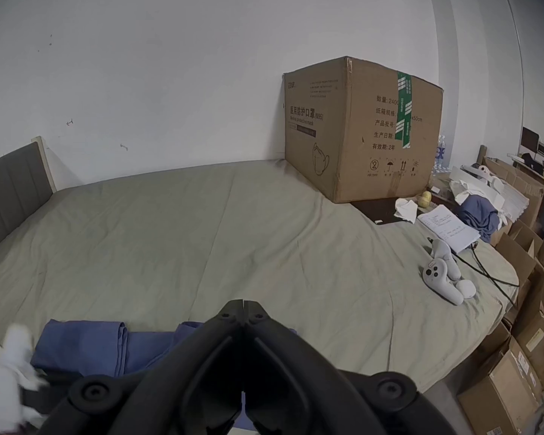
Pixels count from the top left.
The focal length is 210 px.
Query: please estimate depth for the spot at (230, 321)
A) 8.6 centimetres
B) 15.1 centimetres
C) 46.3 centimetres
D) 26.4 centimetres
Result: A) 8.6 centimetres
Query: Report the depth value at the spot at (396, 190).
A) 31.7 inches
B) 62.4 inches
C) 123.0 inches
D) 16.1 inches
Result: A) 31.7 inches
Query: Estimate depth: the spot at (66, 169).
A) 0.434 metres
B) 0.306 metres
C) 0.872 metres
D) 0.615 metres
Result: C) 0.872 metres
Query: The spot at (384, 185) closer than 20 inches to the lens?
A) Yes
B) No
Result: B) No
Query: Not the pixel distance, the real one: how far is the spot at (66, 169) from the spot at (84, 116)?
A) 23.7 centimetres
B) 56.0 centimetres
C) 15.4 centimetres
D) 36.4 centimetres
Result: D) 36.4 centimetres
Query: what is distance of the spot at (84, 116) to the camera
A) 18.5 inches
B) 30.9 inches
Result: B) 30.9 inches
